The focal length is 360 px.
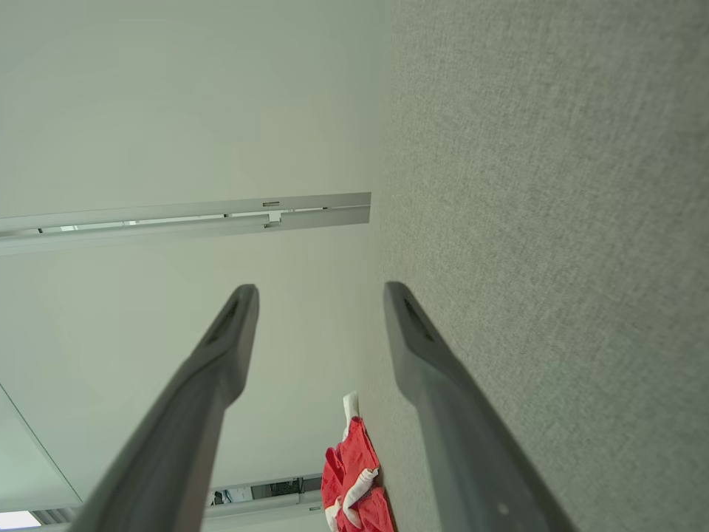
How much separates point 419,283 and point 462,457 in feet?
0.732

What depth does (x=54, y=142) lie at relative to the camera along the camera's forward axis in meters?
0.611

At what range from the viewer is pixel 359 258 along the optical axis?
2.888 ft

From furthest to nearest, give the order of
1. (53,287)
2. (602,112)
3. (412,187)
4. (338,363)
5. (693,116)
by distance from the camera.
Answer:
1. (338,363)
2. (53,287)
3. (412,187)
4. (602,112)
5. (693,116)

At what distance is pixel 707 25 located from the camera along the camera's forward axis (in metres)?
0.099

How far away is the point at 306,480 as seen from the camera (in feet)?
4.359

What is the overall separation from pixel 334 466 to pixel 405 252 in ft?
1.575

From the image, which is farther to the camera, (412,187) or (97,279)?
(97,279)

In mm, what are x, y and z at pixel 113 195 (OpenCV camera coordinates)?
(-489, -144, 684)

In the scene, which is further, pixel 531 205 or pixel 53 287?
pixel 53 287

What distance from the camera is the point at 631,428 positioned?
0.135 metres

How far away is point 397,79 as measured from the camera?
30.8cm

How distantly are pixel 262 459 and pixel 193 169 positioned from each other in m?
1.021

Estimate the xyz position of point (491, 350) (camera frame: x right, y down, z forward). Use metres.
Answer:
(0.072, 0.045, 0.205)

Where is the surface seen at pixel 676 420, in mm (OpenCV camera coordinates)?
(99, 47, 121)

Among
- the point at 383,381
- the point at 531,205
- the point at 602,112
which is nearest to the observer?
the point at 602,112

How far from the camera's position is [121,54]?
56.8cm

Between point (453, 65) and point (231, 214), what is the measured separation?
0.633m

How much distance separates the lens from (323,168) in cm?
75.3

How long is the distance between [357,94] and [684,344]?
2.221 ft

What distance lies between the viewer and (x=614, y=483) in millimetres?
144

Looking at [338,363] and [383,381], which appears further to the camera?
[338,363]

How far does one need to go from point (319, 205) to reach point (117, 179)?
1.360ft
